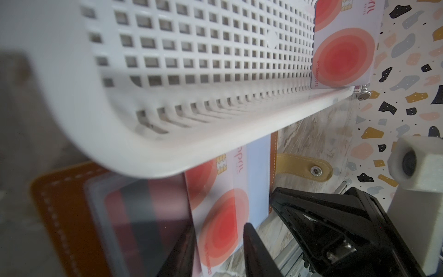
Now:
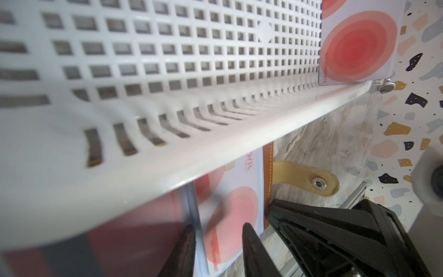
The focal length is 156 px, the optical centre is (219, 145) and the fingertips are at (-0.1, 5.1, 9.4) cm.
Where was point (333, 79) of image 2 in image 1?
[323, 84]
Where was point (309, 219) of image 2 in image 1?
[308, 202]
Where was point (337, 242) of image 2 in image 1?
[331, 218]
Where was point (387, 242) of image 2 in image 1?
[371, 218]
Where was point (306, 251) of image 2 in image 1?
[304, 232]
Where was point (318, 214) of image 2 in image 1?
[315, 198]
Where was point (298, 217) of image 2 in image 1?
[298, 201]
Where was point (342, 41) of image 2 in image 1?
[331, 52]
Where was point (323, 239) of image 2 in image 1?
[320, 218]
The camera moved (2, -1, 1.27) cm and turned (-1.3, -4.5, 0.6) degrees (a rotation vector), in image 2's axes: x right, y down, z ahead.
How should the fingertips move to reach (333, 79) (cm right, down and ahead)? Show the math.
In image 1: (323, 84)
Lens distortion: small
With the camera's turn undone = (323, 84) rotated by (1.3, 4.5, -0.6) degrees = (342, 75)
Parallax in x = 342 - 333 = 9 px, too small to triangulate
Depth ≈ 16.3 cm
Right of the camera ≈ 12.0 cm
Down from the camera ≈ -6.4 cm
From the fingertips = (right, down, depth) - fingertips = (12.0, -6.4, 16.3) - (-0.1, 5.1, 9.4) = (12.1, -11.5, 6.9) cm
If I closed now, would that point be between the fingertips? no
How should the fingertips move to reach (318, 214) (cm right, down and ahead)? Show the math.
In image 1: (315, 198)
Lens distortion: small
With the camera's turn undone = (315, 198) rotated by (1.3, 4.5, -0.6) degrees = (333, 196)
Parallax in y = 196 - 214 = -18 px
Pixels from centre = 196 - 145 = 51 px
Depth = (focal length * move down - pixels from centre * move ahead) / parallax = (156 * (-1) - 51 * 1.27) / (-18) = (-156 - 64.77) / (-18) = -220.77 / (-18) = 12.3 cm
Right of the camera ≈ 7.9 cm
Down from the camera ≈ 5.1 cm
From the fingertips = (right, down, depth) - fingertips = (7.9, 5.1, 12.3) - (-0.1, 5.1, 9.4) = (8.0, 0.0, 2.9) cm
If I closed now, would that point be between the fingertips? no
